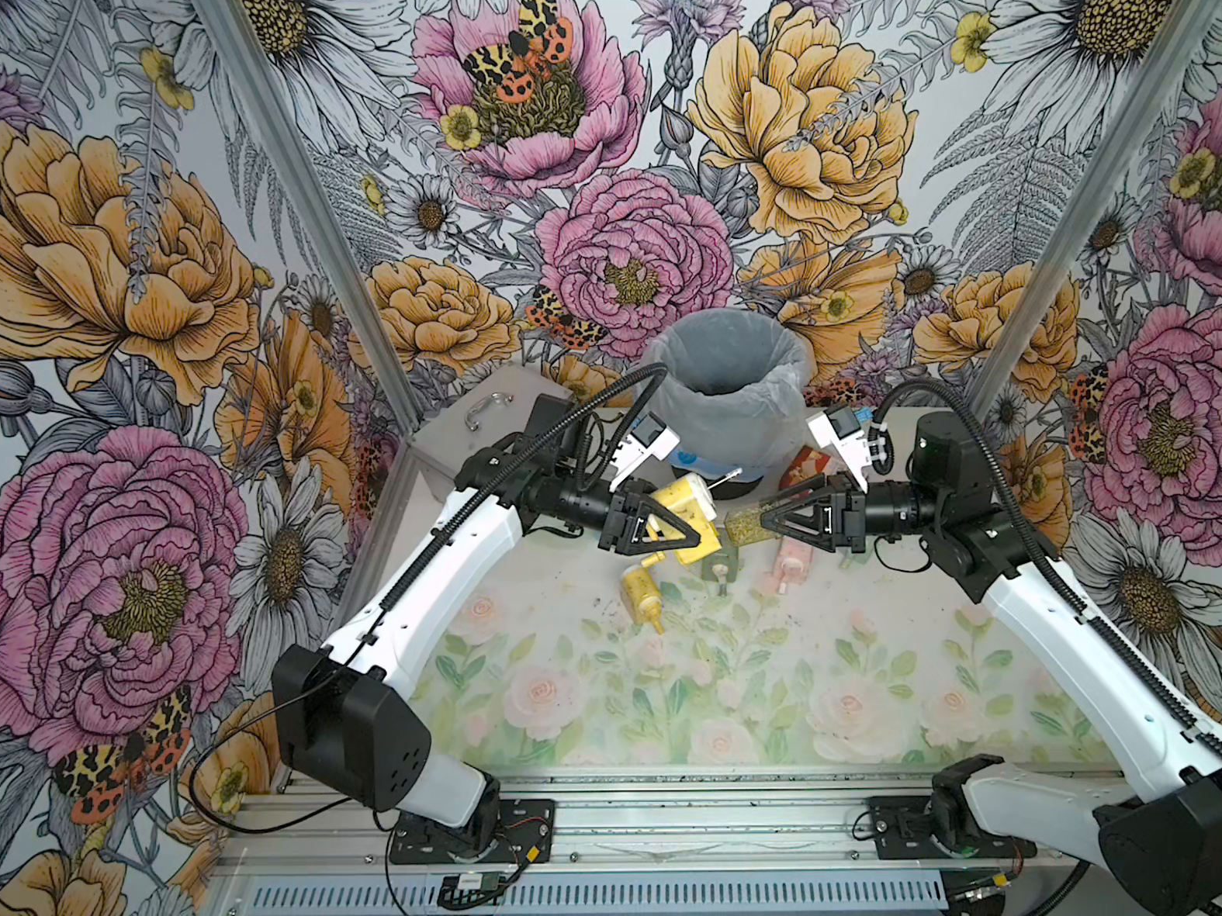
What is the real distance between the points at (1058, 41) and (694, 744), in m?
1.067
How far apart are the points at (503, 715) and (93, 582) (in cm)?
49.0
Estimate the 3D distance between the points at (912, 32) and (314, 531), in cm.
112.3
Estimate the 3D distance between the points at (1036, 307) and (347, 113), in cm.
115.3
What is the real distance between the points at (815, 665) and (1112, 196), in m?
0.842
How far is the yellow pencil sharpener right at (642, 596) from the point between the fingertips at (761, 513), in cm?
31.3
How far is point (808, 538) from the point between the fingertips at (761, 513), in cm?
6.1
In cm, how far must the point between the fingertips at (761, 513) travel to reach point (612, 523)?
16.3
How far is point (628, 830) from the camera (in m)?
0.768
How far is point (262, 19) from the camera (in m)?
0.751
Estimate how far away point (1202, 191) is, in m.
0.742
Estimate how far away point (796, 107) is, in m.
0.835
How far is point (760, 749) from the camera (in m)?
0.826
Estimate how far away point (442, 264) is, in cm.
101.1
